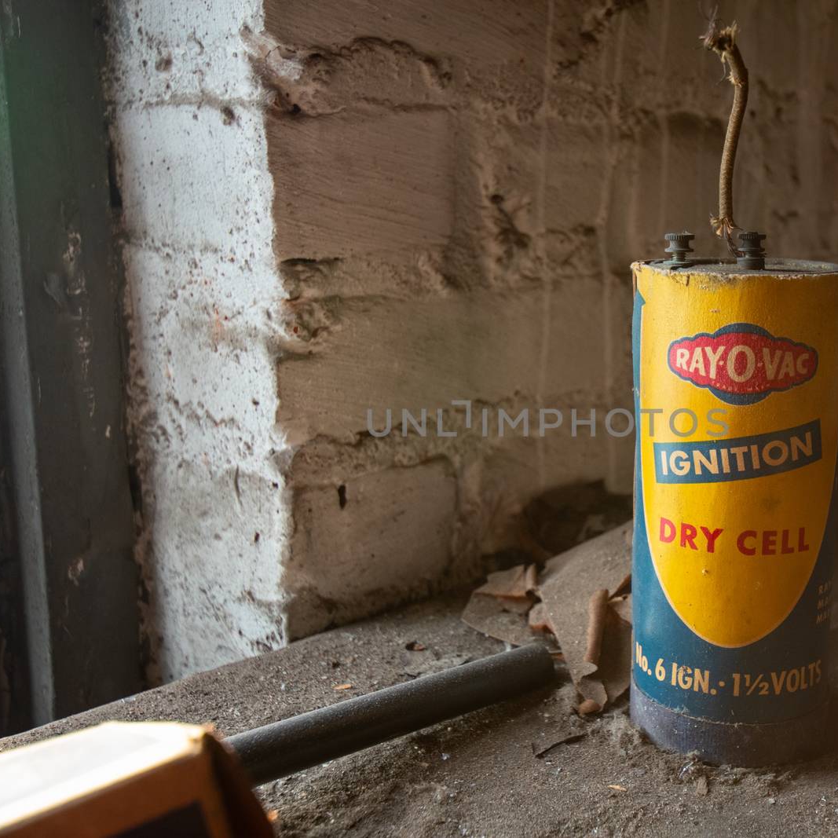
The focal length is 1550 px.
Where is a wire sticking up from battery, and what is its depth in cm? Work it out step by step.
Location: (733, 132)
Endpoints: (716, 9), (733, 255)
Size in pixels = √((733 − 716)² + (255 − 9)²) = 247 px
Real size ≈ 7.6 cm
Depth = focal length × real size / size in pixels = 1550 × 7.6 / 247 = 47.7 cm
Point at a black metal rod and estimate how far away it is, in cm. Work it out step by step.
Location: (389, 714)
Endpoints: (241, 762), (553, 659)
Size in pixels = √((553 − 241)² + (762 − 659)²) = 329 px
Real size ≈ 10.4 cm
Depth = focal length × real size / size in pixels = 1550 × 10.4 / 329 = 49.0 cm
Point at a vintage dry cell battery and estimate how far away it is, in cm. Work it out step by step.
Location: (737, 498)
Endpoints: (729, 762), (748, 234)
Size in pixels = √((748 − 729)² + (762 − 234)²) = 528 px
Real size ≈ 16.1 cm
Depth = focal length × real size / size in pixels = 1550 × 16.1 / 528 = 47.3 cm
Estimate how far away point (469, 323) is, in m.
0.602
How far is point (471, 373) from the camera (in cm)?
60.6
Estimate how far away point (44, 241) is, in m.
0.586
